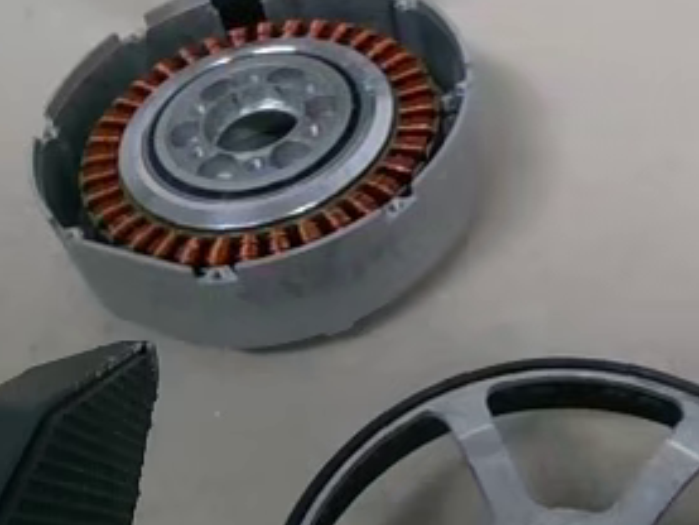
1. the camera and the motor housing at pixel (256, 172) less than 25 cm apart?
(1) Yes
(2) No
1
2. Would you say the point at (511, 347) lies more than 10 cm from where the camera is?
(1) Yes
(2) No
1
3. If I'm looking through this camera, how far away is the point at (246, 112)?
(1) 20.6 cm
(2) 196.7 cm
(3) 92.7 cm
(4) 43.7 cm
1
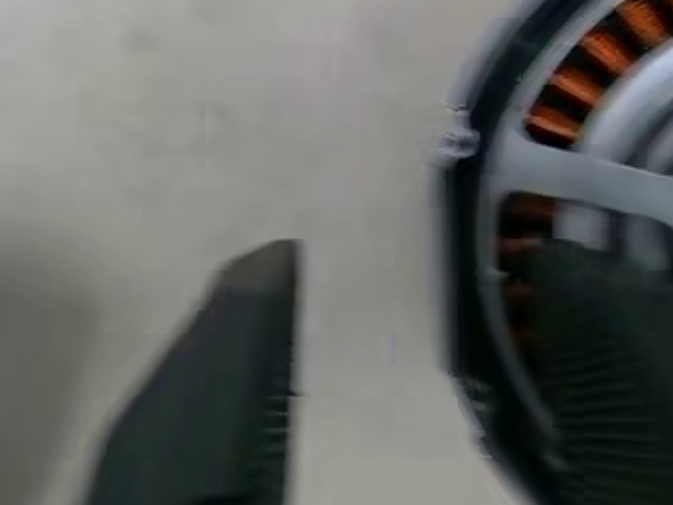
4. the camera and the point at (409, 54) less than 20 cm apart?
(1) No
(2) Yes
2
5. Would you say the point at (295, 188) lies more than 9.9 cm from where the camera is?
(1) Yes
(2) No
1
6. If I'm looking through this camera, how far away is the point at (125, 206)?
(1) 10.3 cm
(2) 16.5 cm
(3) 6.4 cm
2
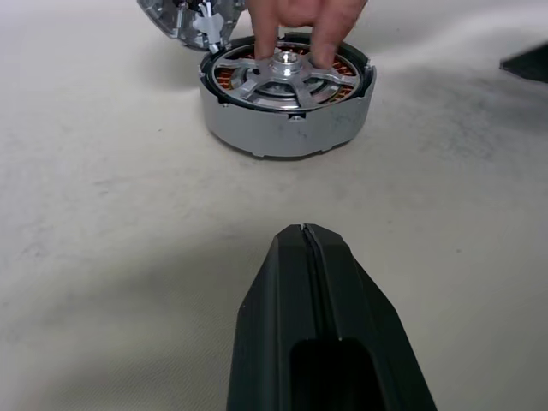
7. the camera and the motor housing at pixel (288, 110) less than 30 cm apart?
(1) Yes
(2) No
1
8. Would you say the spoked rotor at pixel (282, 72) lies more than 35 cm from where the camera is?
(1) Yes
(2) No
2
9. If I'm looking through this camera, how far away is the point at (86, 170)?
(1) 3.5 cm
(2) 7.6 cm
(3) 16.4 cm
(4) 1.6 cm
3
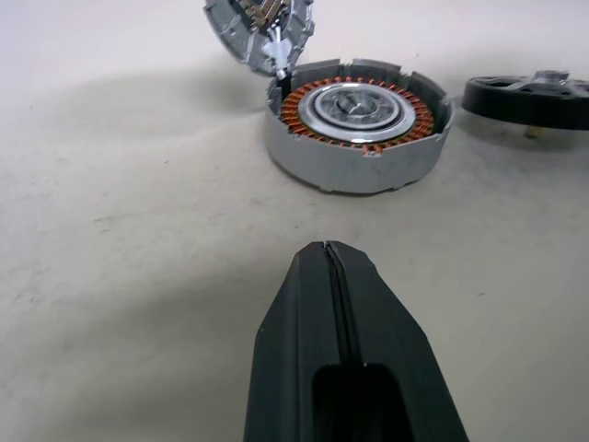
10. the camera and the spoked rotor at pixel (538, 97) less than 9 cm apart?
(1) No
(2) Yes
1
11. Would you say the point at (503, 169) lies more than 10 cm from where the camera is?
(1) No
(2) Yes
2
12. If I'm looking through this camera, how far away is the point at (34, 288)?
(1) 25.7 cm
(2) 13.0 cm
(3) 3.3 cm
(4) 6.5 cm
2
